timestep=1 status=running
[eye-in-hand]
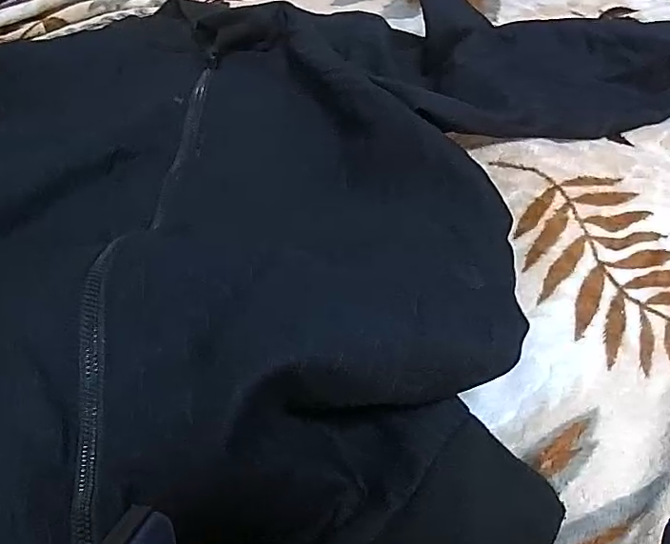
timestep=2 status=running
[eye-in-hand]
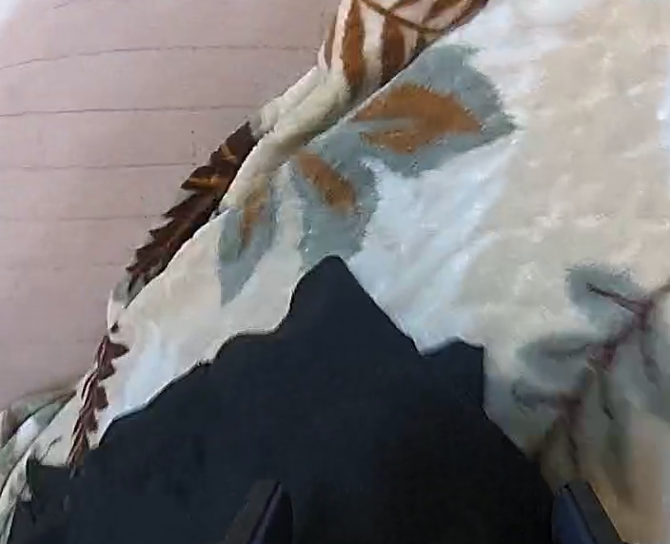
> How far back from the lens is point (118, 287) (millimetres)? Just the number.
364
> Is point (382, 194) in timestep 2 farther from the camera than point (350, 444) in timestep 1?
yes
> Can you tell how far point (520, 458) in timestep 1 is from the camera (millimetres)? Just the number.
199
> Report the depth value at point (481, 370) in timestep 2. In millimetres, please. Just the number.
152
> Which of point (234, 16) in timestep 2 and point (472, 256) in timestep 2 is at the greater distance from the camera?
point (234, 16) in timestep 2
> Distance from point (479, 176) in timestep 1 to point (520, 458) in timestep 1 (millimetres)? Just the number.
145
